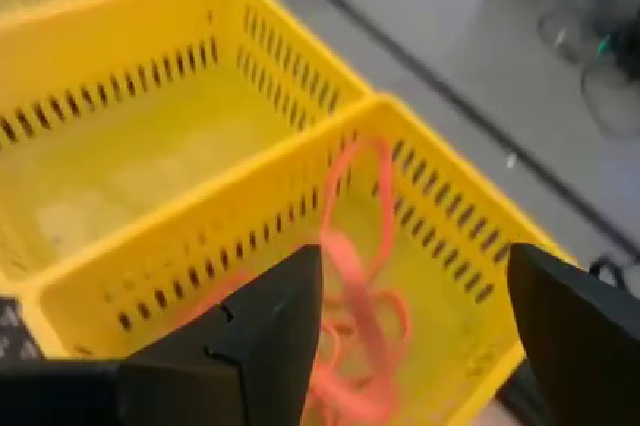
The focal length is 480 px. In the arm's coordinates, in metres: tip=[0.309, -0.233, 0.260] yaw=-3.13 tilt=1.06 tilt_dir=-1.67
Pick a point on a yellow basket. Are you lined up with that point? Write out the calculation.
Yellow basket: at (81, 107)
Where the gripper would land, going straight down: (347, 385)
Offset right in the image ≈ -0.138 m
Offset up in the image ≈ 0.119 m
Image right, in the arm's axes = (cos(yaw), sin(yaw)) = (cos(-3.13), sin(-3.13)) = (-1.000, -0.012)
Image up, in the arm's axes = (-sin(yaw), cos(yaw)) = (0.012, -1.000)
Move = offset right * image right + offset up * image up = -0.138 * (-1.000, -0.012) + 0.119 * (0.012, -1.000) = (0.139, -0.117) m
Goal = tip + move = (0.309, -0.233) + (0.139, -0.117) = (0.448, -0.350) m
Length of the move = sqrt(0.139^2 + (-0.117)^2) = 0.182 m
Lined up (within 0.02 m)? 0.182 >= 0.02, so no
